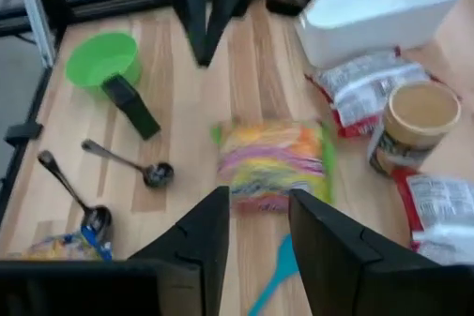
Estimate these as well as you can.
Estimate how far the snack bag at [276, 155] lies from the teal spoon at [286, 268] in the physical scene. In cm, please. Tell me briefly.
About 12.1 centimetres, straight-line.

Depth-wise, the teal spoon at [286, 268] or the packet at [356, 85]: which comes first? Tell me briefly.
The teal spoon is closer to the camera.

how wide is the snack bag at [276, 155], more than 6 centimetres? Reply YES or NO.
YES

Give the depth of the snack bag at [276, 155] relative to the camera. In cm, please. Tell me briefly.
Around 34.2 centimetres.

